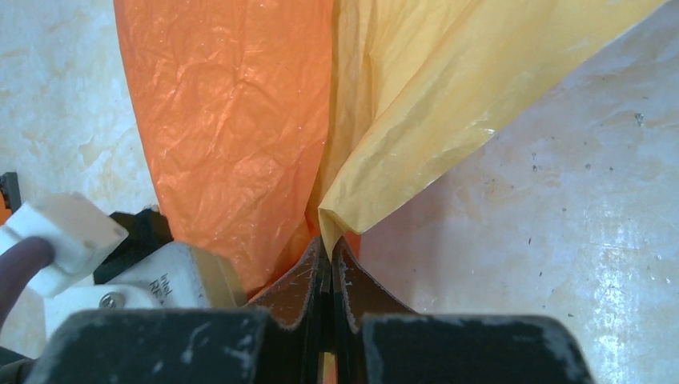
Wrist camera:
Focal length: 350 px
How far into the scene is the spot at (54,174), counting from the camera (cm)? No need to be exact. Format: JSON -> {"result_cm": 40}
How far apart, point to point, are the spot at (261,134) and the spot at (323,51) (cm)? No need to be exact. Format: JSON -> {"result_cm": 7}
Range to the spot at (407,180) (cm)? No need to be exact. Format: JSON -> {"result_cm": 17}
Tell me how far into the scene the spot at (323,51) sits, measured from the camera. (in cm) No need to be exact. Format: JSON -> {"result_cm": 24}
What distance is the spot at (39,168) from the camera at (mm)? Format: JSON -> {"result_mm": 408}
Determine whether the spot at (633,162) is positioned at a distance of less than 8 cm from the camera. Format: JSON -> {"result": false}
